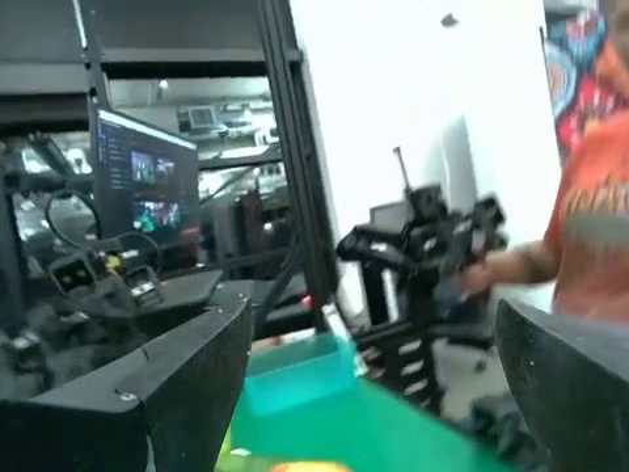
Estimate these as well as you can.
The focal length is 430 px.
Looking at the surface at [552, 441] and the surface at [247, 133], what sits nearer the lens is the surface at [552, 441].
Checking the surface at [140, 19] against the surface at [554, 382], the farther from the camera turns out to be the surface at [140, 19].
Comparing how far the surface at [349, 75] and the surface at [64, 435] are from the camera, the farther is the surface at [349, 75].
The 3D distance between the surface at [64, 435] and the surface at [140, 19] comes to 383 centimeters.
By my estimate, the surface at [455, 146] is 337 centimeters from the camera.
